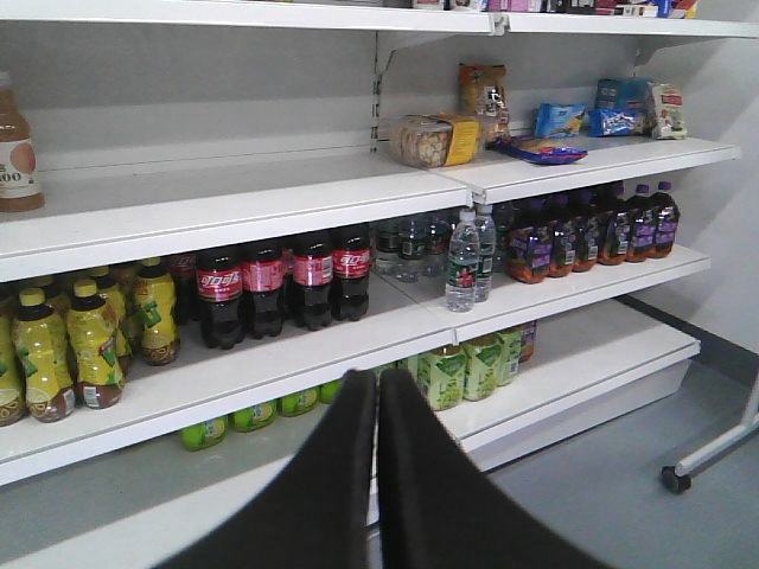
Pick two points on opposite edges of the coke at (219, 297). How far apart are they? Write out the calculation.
True size ~ 6.9 cm
Edge pixels: (199, 300), (239, 296)
Apparent size = sqrt((239 - 199)**2 + (300 - 296)**2) = 40 px
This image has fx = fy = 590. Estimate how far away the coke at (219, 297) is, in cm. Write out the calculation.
Depth = focal length * true size / apparent size = 590 * 6.9 / 40 = 101.8 cm
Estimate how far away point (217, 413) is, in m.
0.96
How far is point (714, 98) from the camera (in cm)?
170.5
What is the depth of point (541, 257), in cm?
137.6
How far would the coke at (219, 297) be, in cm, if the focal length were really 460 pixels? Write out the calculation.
Depth = focal length * true size / apparent size = 460 * 6.9 / 40 = 79.3 cm
